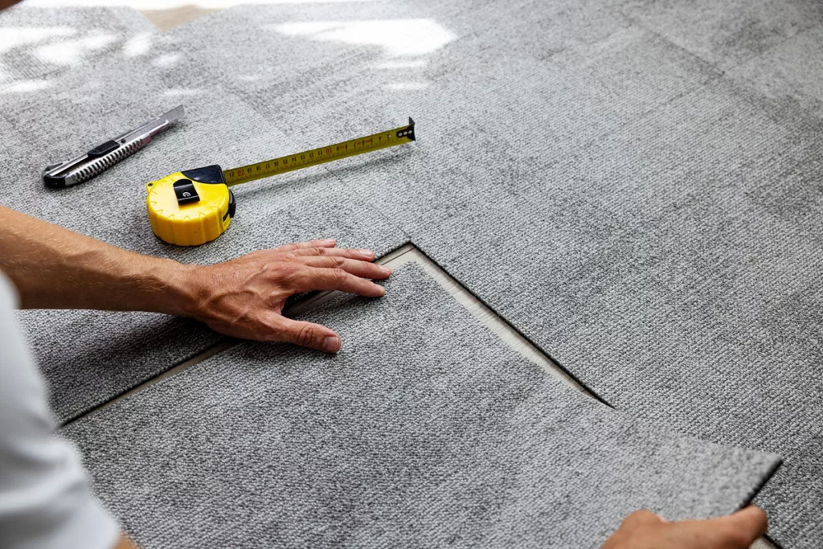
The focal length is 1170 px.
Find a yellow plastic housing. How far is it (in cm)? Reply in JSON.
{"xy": [187, 215], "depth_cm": 98.2}
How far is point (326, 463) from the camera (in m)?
0.862
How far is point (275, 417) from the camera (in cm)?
88.5
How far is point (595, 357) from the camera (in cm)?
93.2
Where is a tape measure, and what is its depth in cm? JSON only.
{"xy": [214, 200], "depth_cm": 99.6}
